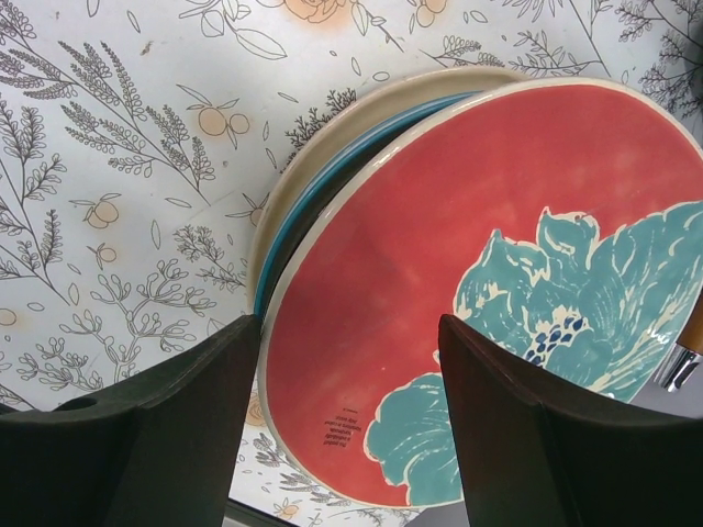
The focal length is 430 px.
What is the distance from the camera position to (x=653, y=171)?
17.2 cm

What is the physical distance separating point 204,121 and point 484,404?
0.15m

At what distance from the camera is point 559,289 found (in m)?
0.20

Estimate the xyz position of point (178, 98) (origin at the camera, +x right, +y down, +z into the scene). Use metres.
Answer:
(-0.069, -0.068, 0.171)

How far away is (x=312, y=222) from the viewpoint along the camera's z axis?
15.6 centimetres

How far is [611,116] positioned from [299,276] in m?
0.12

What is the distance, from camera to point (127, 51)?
159mm

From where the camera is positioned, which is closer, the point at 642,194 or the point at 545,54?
the point at 642,194

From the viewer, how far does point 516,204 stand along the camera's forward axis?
170 millimetres

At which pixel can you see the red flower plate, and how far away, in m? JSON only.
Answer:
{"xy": [439, 242], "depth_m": 0.165}

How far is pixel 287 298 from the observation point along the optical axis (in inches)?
5.67

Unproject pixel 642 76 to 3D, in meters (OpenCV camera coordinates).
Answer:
(0.151, -0.100, 0.222)

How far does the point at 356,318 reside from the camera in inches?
6.58

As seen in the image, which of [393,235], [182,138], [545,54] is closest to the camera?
[393,235]

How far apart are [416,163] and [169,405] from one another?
0.326ft

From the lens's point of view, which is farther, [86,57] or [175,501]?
[86,57]

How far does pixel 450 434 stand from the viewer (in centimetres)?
22.7

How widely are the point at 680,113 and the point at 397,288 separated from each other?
20.4cm
